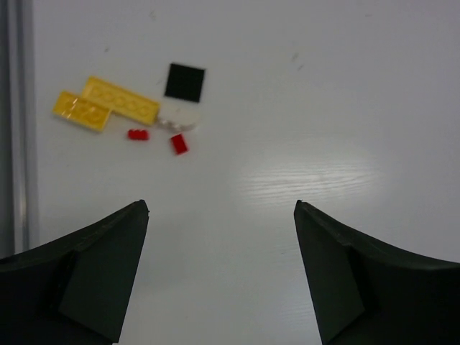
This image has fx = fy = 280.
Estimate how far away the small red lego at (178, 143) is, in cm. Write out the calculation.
Real span ≈ 2.5 cm
Edge pixels: (175, 135), (182, 153)
Span in the image = sqrt((182 - 175)^2 + (153 - 135)^2) = 19 px
Distance from the camera = focal length * real span / span in the image = 280 * 2.5 / 19 = 36.8 cm
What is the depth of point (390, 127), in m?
0.401
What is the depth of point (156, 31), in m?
0.377
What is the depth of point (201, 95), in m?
0.375
